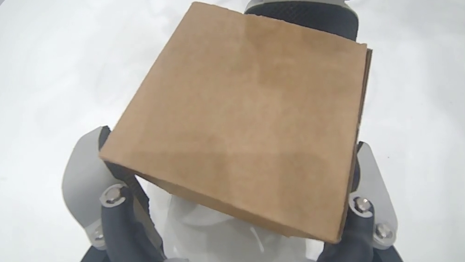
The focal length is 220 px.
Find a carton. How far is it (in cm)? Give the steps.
Location: (248, 117)
Endpoints: (141, 84), (355, 149)
Span in pixels = sqrt((355 - 141)^2 + (149 - 84)^2) = 224 px
Actual span: about 8.3 cm
Depth = focal length * actual span / span in pixels = 220 * 8.3 / 224 = 8.2 cm
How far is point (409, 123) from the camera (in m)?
0.166
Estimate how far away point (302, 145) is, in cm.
7.4
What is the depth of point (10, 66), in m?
0.192
